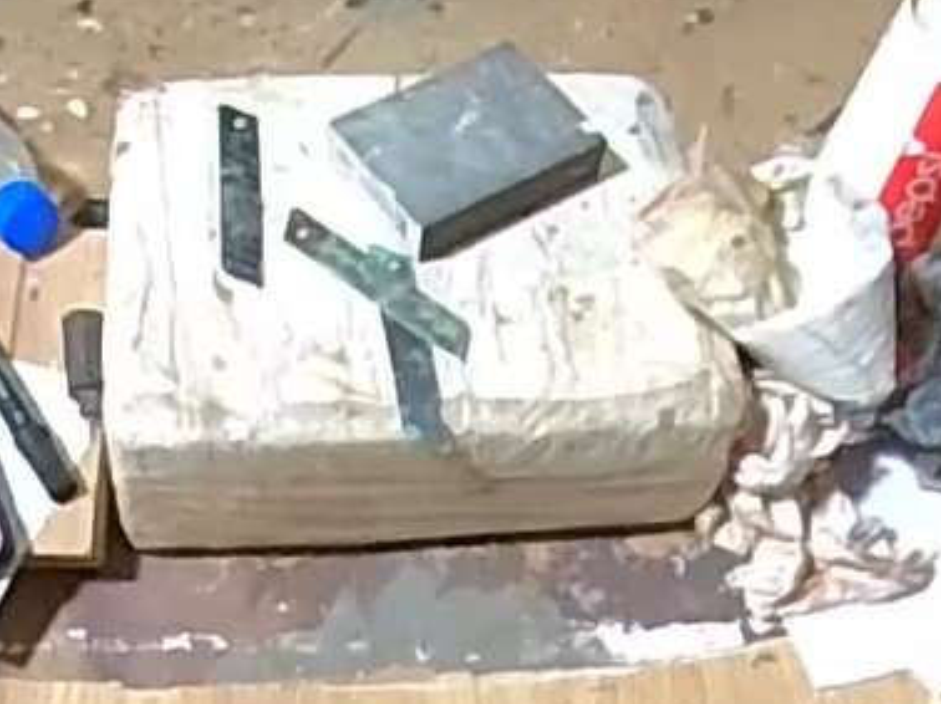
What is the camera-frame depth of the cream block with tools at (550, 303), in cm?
66.3
